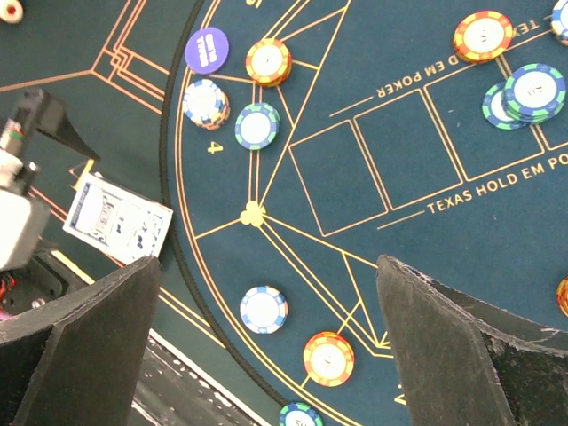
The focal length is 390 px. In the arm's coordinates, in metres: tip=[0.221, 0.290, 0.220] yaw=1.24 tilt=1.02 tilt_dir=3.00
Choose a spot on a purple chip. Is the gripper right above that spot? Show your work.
Purple chip: pixel (208, 48)
Where the gripper would land: (333, 286)
Offset right in the picture ≈ -0.113 m
Offset up in the picture ≈ 0.233 m
Picture right, in the arm's axes = (cos(yaw), sin(yaw)) = (cos(1.24), sin(1.24)) = (0.325, 0.946)
Picture up, in the arm's axes = (-sin(yaw), cos(yaw)) = (-0.946, 0.325)
Move = offset right × picture right + offset up × picture up = -0.113 × (0.325, 0.946) + 0.233 × (-0.946, 0.325) = (-0.257, -0.031) m
Target = tip + move = (0.221, 0.290) + (-0.257, -0.031) = (-0.036, 0.259) m
Length of the move = √((-0.257)² + (-0.031)²) = 0.259 m
Lined up (within 0.02 m)? 0.259 ≥ 0.02, so no
